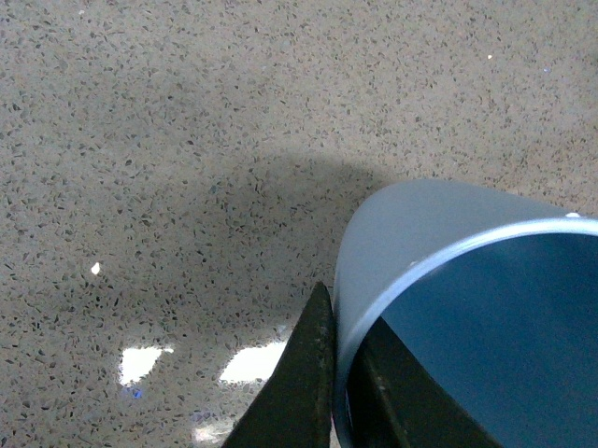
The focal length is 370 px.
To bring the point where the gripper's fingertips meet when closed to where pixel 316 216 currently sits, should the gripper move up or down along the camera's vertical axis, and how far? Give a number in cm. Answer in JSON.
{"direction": "up", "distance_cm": 2.8}

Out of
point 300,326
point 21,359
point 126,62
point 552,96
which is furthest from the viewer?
point 552,96

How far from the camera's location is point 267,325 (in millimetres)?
184

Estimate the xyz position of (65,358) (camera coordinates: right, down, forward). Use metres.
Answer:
(-0.100, 0.056, 0.159)

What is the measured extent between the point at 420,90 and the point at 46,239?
0.208 meters

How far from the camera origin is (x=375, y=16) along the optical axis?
213mm

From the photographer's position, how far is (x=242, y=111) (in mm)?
188

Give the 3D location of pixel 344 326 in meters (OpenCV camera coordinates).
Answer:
(0.009, 0.020, 0.077)

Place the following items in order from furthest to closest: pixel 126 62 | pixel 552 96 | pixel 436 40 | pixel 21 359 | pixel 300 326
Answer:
pixel 552 96
pixel 436 40
pixel 126 62
pixel 21 359
pixel 300 326

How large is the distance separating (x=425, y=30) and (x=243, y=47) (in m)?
0.112

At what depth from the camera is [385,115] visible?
0.209 meters

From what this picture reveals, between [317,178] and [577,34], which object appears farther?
[577,34]

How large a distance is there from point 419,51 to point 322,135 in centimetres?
8.3

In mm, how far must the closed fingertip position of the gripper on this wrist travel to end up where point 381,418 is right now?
41

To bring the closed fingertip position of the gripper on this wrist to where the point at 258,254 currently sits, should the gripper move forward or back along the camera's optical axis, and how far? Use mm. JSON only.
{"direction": "forward", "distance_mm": 83}

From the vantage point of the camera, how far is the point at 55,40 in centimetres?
16.9

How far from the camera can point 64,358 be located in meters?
0.159

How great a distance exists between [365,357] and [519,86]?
0.240 meters

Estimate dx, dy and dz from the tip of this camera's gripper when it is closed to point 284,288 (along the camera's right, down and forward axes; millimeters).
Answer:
(-16, 8, 86)

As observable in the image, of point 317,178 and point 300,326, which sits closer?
point 300,326

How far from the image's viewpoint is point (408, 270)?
68mm

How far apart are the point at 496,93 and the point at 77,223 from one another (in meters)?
0.247

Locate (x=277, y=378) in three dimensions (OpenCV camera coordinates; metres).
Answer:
(-0.004, 0.027, 0.067)

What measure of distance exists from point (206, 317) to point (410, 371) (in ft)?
0.416

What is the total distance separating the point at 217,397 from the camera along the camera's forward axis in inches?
6.89

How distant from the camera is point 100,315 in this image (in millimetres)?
164

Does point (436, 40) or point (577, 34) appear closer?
point (436, 40)
